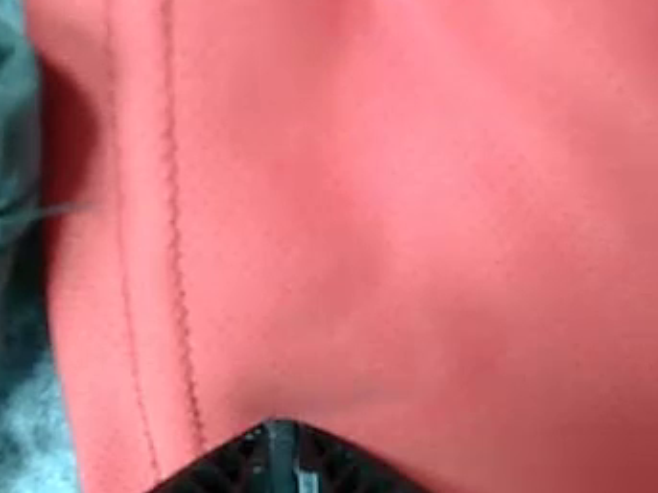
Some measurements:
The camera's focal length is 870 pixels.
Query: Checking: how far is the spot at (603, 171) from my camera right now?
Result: About 10.9 cm from the camera.
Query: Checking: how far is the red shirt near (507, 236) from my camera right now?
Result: About 11.1 cm from the camera.
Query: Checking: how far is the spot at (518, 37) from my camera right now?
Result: About 10.6 cm from the camera.
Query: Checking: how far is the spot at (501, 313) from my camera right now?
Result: About 11.4 cm from the camera.
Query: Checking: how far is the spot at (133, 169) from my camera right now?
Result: About 10.7 cm from the camera.
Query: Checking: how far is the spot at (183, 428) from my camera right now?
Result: About 11.5 cm from the camera.
